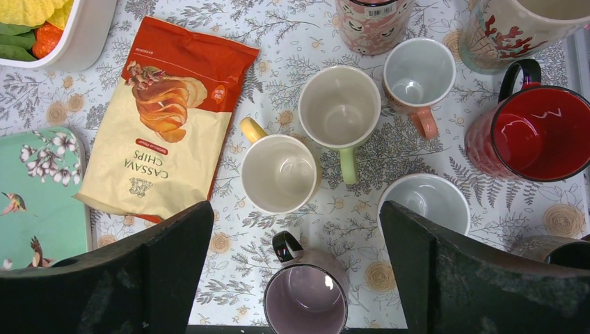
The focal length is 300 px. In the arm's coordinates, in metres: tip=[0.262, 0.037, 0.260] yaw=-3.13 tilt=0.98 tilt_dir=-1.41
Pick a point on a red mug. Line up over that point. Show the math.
Red mug: at (527, 138)
Going straight down, the gripper lands at: (339, 200)
Offset right in the picture ≈ 0.219 m
Offset up in the picture ≈ 0.070 m
Picture right, in the arm's axes = (cos(yaw), sin(yaw)) = (cos(-3.13), sin(-3.13)) = (-1.000, -0.012)
Picture up, in the arm's axes = (-sin(yaw), cos(yaw)) = (0.012, -1.000)
Move = offset right * picture right + offset up * picture up = 0.219 * (-1.000, -0.012) + 0.070 * (0.012, -1.000) = (-0.218, -0.073) m
Goal = tip + move = (0.262, 0.037) + (-0.218, -0.073) = (0.044, -0.036) m
Length of the move = sqrt((-0.218)^2 + (-0.073)^2) = 0.230 m
Already lined up (within 0.02 m)? 0.230 >= 0.02, so no
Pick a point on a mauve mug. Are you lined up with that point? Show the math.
Mauve mug: at (306, 303)
Going straight down, the gripper lands at: (339, 200)
Offset right in the picture ≈ -0.045 m
Offset up in the picture ≈ -0.130 m
Picture right, in the arm's axes = (cos(yaw), sin(yaw)) = (cos(-3.13), sin(-3.13)) = (-1.000, -0.012)
Picture up, in the arm's axes = (-sin(yaw), cos(yaw)) = (0.012, -1.000)
Move = offset right * picture right + offset up * picture up = -0.045 * (-1.000, -0.012) + (-0.130) * (0.012, -1.000) = (0.043, 0.131) m
Goal = tip + move = (0.262, 0.037) + (0.043, 0.131) = (0.305, 0.168) m
Length of the move = sqrt(0.043^2 + 0.131^2) = 0.138 m
Lined up (within 0.02 m)? 0.138 >= 0.02, so no
